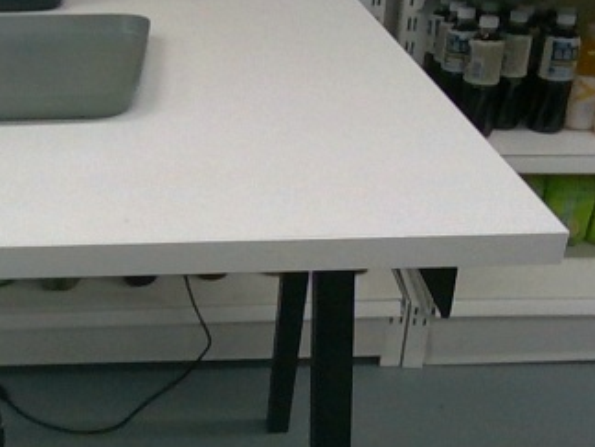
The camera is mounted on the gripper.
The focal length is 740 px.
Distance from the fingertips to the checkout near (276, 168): 38 cm.
